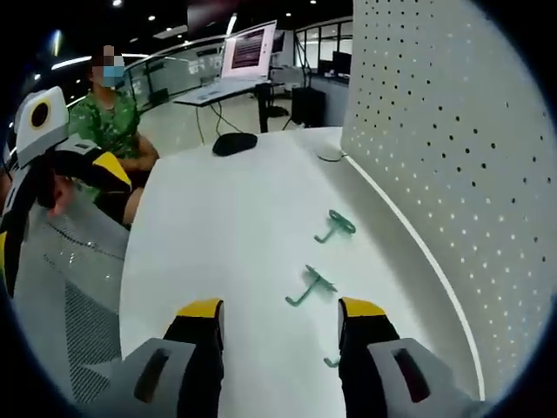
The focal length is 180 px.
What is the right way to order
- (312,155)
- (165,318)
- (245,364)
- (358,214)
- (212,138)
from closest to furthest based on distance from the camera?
1. (245,364)
2. (165,318)
3. (358,214)
4. (312,155)
5. (212,138)

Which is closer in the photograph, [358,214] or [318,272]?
[318,272]

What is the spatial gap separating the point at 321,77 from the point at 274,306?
2601 millimetres

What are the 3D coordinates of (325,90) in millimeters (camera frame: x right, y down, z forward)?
(557, -1605, 1912)

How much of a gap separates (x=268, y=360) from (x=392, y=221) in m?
0.247

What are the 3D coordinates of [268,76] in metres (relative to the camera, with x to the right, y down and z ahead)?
(-0.043, -0.458, 0.478)

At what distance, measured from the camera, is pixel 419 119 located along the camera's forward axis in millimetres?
161

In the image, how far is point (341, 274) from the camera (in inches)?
7.57

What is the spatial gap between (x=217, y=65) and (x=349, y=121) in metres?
6.048

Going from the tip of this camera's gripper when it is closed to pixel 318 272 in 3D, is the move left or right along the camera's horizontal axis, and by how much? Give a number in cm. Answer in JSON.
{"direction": "right", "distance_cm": 3.0}

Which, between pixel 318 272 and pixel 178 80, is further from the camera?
pixel 178 80

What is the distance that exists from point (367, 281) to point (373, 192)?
0.535 feet

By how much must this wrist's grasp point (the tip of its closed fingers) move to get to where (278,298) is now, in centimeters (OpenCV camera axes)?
(-1.4, 3.0, 4.9)

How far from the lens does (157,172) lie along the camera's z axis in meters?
0.342

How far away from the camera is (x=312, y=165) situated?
33.7 cm

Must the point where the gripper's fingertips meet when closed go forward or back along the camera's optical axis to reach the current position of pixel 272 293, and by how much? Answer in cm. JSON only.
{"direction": "forward", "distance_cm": 5.2}

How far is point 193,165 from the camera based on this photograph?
1.149ft

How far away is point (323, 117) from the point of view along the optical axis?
2.205m

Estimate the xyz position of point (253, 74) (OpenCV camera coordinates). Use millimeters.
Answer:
(-97, -493, 499)

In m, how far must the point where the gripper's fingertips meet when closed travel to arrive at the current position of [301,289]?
0.060

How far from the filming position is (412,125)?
174mm

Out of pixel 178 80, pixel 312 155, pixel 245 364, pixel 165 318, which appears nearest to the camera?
pixel 245 364

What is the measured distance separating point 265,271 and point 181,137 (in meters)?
3.177

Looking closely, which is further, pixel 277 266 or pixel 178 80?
pixel 178 80

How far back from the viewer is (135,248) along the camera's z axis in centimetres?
21.1

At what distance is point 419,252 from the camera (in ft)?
0.669

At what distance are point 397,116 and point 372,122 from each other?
5.6 cm
